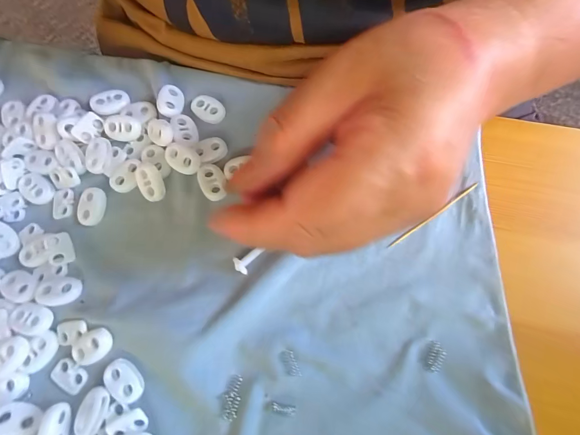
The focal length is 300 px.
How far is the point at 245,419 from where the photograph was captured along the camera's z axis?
0.145 meters

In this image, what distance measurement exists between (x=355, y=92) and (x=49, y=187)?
18.3cm

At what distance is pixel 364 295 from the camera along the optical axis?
0.157 metres

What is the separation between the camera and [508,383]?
142 millimetres

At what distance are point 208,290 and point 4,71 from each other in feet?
0.676

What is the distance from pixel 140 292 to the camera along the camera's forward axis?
0.527ft

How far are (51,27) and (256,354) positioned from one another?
1.212 m

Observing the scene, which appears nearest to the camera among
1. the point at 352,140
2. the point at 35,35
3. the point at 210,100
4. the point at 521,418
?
the point at 352,140

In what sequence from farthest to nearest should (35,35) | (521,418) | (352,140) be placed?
(35,35), (521,418), (352,140)

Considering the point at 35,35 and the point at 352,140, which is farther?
the point at 35,35

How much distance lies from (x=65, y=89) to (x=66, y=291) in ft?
0.424

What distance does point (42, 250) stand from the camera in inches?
6.47

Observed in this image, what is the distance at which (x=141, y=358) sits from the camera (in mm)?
152

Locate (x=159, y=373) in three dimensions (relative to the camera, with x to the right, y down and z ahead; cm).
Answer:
(-6.5, 7.8, 14.9)

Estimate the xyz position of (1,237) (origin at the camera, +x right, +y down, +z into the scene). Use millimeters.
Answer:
(-162, 11, 167)

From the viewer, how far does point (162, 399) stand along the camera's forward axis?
0.484 feet

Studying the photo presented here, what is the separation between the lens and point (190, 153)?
16.8cm

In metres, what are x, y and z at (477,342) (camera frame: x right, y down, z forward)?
(0.095, 0.063, 0.149)

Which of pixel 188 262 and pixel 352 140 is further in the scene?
pixel 188 262

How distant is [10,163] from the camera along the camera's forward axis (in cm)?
17.2

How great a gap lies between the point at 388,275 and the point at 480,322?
50mm

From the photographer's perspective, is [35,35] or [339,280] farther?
[35,35]

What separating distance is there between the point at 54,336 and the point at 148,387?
58 mm
